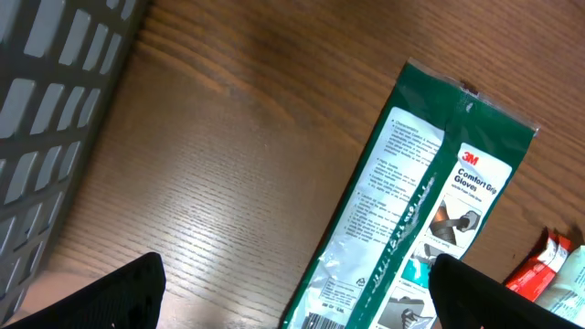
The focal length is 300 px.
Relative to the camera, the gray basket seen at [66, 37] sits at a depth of 135 millimeters.
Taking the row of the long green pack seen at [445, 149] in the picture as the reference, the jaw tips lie below it.
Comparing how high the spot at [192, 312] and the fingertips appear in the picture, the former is lower.
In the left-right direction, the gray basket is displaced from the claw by 104 millimeters to the left.
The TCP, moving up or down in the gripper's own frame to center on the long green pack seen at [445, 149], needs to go 27 millimeters down.
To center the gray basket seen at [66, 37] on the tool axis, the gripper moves 104 millimeters to the left and 66 millimeters up.
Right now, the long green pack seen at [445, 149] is 210 millimeters from the gripper tips.
